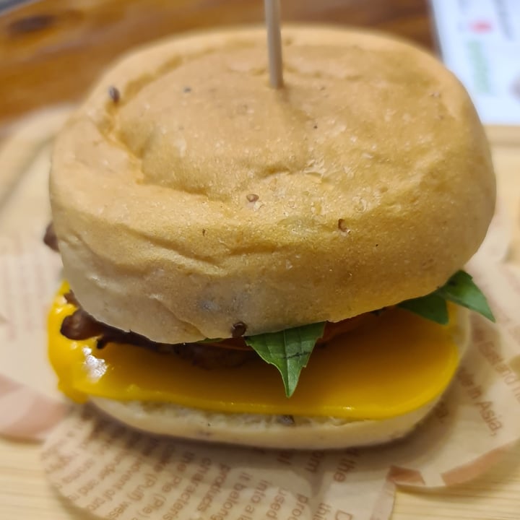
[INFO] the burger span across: 4 inches
